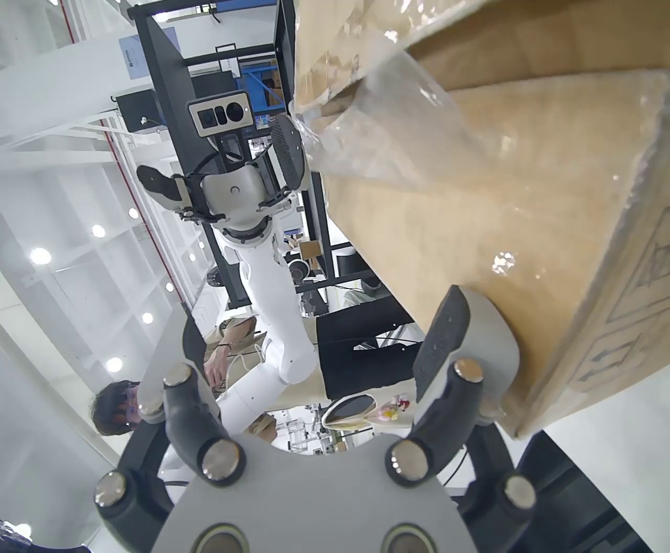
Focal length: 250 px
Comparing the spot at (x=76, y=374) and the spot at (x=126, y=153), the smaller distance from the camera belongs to the spot at (x=76, y=374).
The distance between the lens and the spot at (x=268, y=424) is 1.0 metres.
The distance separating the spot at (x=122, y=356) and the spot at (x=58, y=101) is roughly 3.6 metres.
